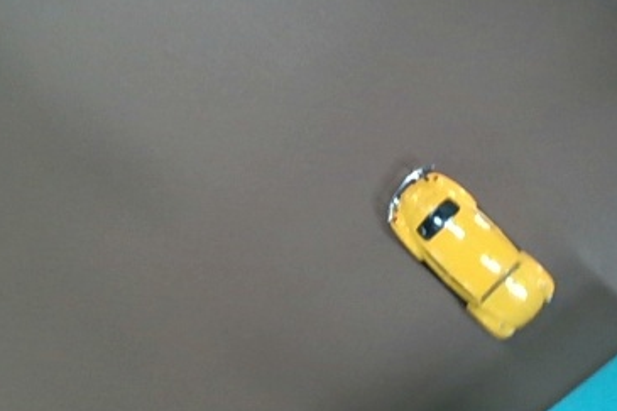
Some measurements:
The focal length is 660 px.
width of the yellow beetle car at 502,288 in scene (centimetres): 4.2
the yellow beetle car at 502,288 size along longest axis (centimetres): 10.8
